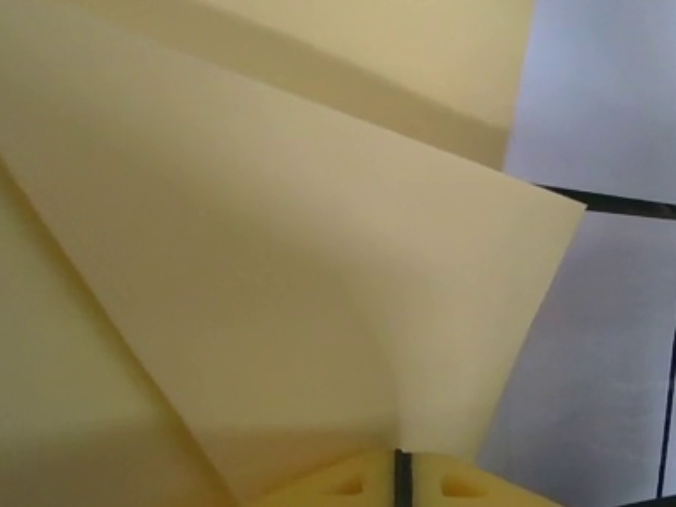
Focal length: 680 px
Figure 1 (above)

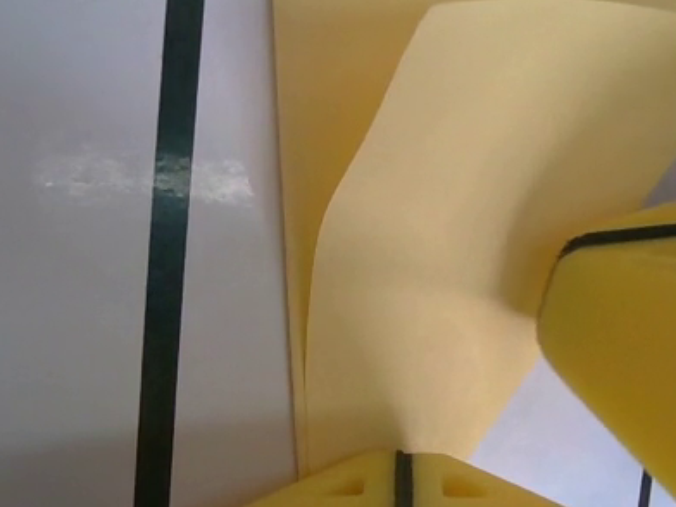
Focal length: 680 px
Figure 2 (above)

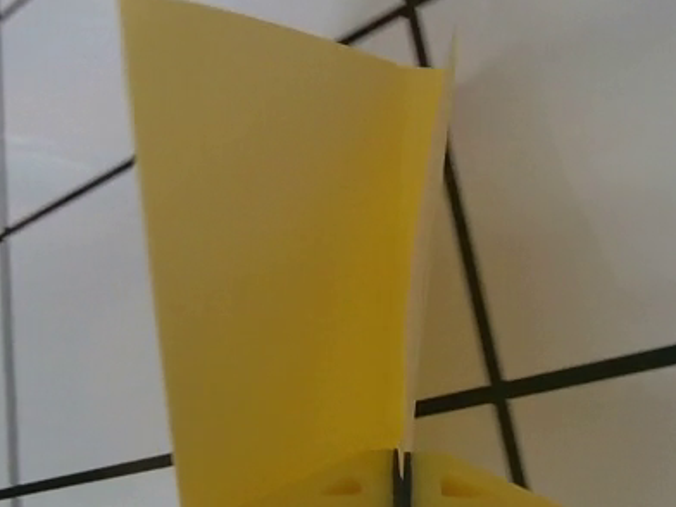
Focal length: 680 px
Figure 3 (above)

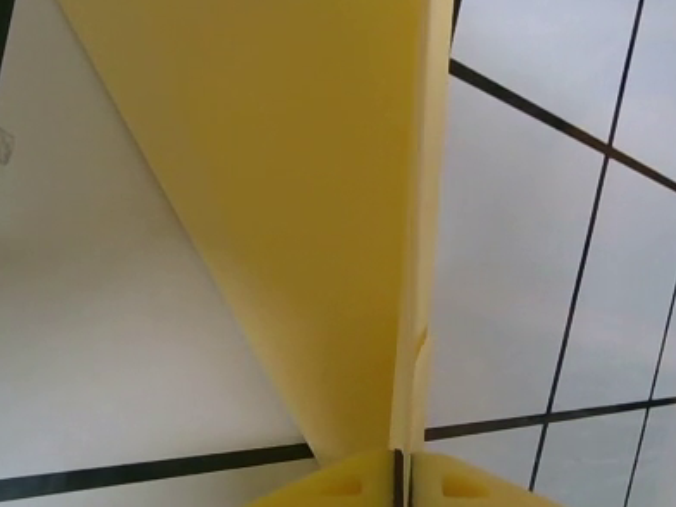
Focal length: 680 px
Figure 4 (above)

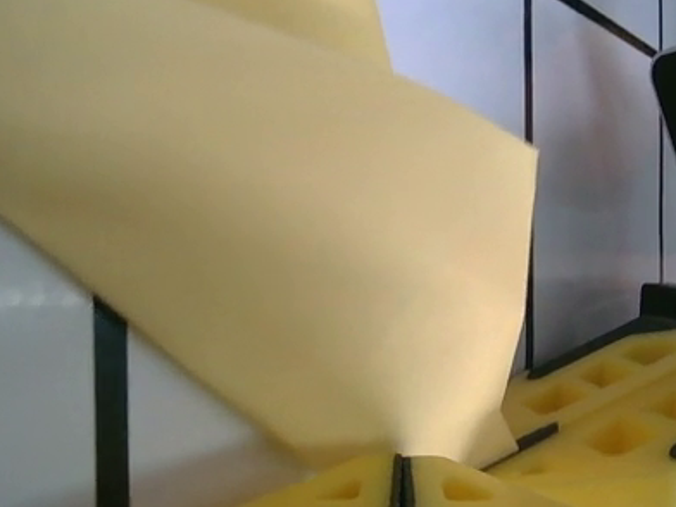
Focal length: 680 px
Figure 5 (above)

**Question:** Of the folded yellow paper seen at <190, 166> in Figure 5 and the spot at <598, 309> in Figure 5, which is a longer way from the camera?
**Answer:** The farther one is the spot at <598, 309> in Figure 5.

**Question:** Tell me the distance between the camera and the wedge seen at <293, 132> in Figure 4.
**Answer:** About 142 mm.

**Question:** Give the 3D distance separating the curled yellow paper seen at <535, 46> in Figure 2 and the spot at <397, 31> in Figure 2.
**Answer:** Just about 24 mm.

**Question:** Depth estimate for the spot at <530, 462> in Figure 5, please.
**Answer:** Close to 110 mm.

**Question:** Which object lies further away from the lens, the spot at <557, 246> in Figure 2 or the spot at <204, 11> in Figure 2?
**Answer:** That would be the spot at <557, 246> in Figure 2.

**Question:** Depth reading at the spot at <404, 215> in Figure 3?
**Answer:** Somewhere near 132 mm.

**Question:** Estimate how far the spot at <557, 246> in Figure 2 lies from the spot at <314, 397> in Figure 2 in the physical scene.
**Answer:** Just about 46 mm.

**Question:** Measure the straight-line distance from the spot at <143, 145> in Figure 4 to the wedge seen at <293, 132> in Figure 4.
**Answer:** I get 32 mm.

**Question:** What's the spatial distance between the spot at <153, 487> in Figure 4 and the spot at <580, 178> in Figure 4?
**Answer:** Around 167 mm.

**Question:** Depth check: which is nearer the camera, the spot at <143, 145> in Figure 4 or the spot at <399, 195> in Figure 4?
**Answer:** The spot at <143, 145> in Figure 4 is closer to the camera.

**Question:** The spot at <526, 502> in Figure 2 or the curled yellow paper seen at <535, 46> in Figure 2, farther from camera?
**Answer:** The curled yellow paper seen at <535, 46> in Figure 2, it's more distant.

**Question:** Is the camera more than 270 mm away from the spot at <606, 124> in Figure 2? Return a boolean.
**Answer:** false

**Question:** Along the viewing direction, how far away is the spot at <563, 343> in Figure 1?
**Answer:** 140 mm or so.

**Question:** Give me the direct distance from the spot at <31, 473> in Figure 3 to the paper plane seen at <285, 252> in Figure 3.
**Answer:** Estimated: 189 mm.

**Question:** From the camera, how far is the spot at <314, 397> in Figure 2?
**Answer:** 86 mm.

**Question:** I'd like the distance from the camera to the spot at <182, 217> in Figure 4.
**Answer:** I'd say 130 mm.

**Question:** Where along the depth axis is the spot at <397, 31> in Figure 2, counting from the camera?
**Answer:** 84 mm or so.

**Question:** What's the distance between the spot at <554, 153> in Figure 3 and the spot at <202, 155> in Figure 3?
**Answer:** Roughly 78 mm.

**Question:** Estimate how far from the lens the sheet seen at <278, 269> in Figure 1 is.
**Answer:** It's 85 mm away.

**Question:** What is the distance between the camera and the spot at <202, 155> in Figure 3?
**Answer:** I'd say 114 mm.

